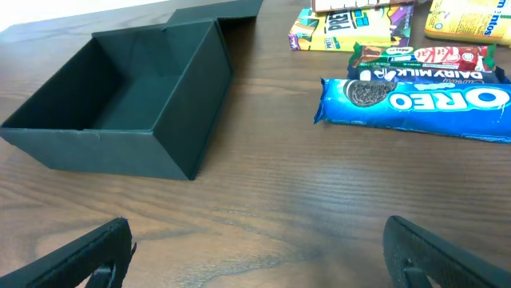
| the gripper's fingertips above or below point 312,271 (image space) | above |
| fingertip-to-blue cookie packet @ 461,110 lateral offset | 171 mm to the right |
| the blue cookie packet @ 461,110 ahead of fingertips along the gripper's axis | 133 mm |
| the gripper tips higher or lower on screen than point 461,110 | lower |
